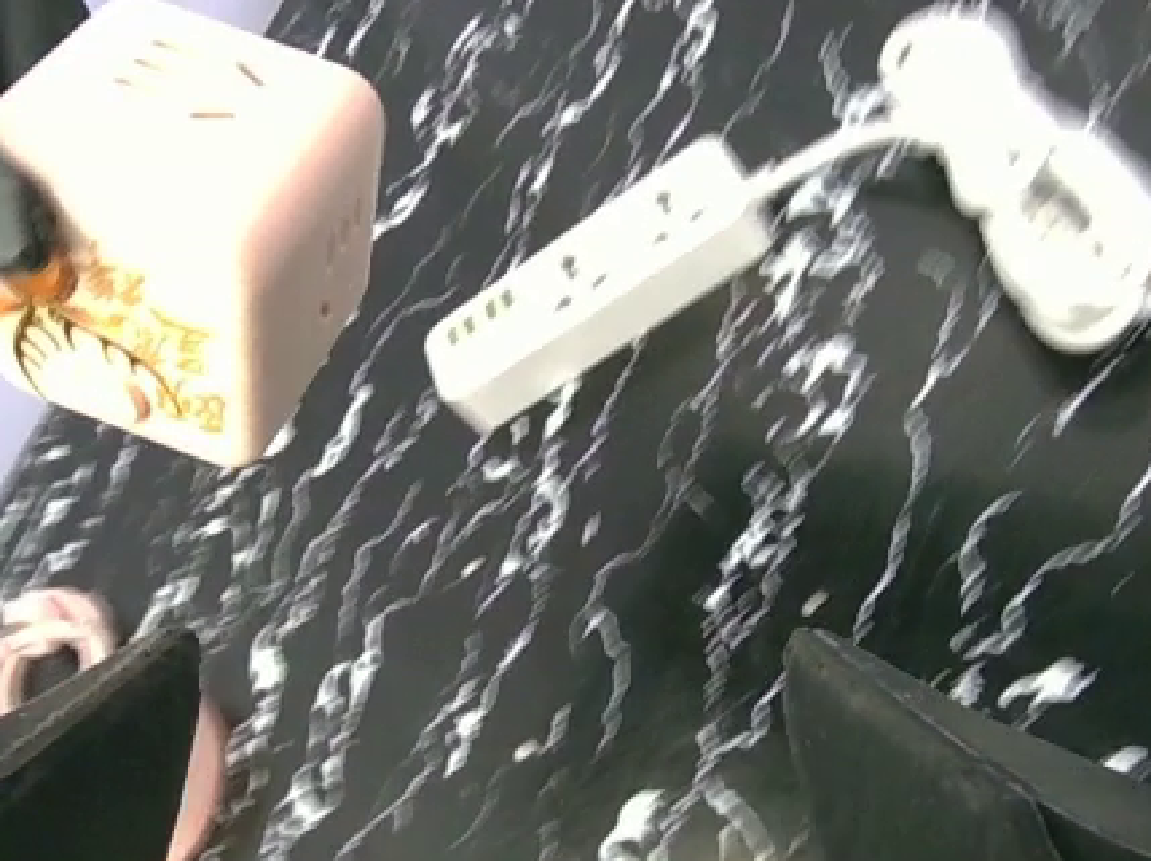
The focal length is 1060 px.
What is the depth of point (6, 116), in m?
0.16
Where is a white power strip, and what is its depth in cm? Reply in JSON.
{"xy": [1069, 213], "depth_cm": 34.8}
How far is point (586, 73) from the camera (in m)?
0.56
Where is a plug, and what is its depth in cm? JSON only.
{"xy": [205, 154], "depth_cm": 16.7}
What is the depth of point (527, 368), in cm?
47.2
